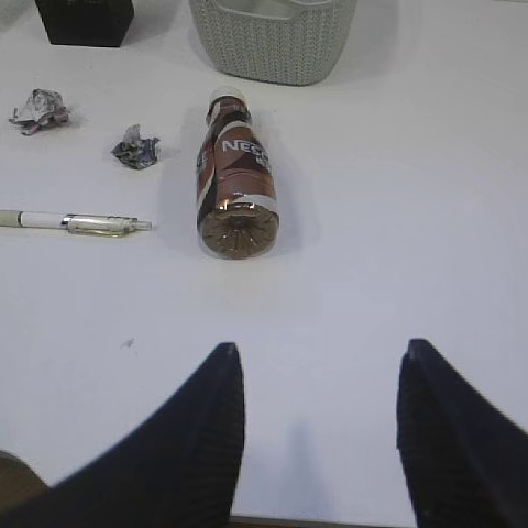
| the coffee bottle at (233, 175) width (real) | 5 centimetres |
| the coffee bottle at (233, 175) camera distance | 38 centimetres |
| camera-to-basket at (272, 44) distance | 50 centimetres |
